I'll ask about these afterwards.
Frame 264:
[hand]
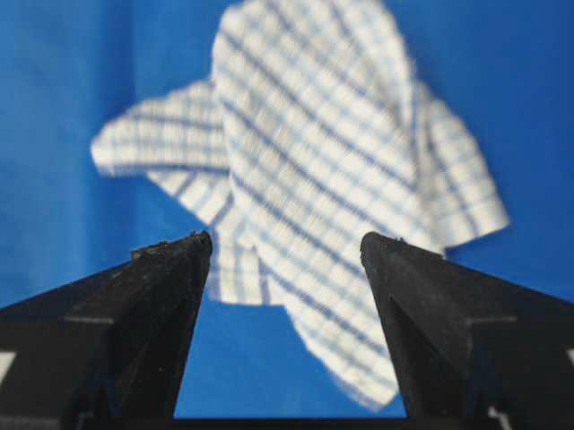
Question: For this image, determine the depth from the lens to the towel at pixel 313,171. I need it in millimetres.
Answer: 330 millimeters.

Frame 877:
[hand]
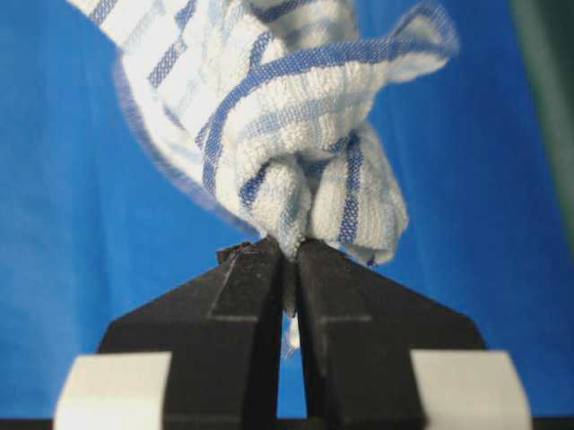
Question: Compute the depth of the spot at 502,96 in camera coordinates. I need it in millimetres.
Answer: 581 millimeters.

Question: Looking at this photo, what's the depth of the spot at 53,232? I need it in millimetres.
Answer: 488 millimeters.

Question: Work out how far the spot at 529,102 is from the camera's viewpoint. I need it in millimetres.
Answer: 585 millimeters.

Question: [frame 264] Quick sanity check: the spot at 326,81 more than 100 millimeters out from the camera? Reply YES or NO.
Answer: YES.

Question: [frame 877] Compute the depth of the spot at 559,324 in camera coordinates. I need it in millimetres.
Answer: 529 millimeters.

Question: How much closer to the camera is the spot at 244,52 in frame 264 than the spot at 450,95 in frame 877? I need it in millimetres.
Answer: 239 millimeters.

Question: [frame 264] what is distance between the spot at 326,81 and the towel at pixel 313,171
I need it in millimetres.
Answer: 52 millimeters.

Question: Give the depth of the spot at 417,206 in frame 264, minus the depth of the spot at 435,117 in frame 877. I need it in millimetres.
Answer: -236 millimeters.

